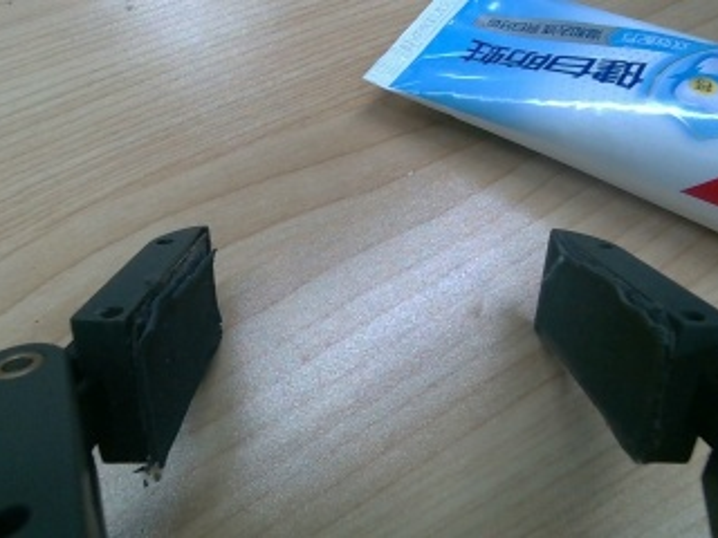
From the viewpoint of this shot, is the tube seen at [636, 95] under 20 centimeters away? Yes
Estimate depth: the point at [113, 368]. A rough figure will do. 6 centimeters
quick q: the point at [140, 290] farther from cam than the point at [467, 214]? No
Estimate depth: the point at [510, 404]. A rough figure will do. 10 centimeters
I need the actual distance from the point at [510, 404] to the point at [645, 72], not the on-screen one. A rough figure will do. 8 centimeters
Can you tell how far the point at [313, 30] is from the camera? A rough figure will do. 15 centimeters
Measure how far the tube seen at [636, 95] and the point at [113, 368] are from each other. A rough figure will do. 12 centimeters
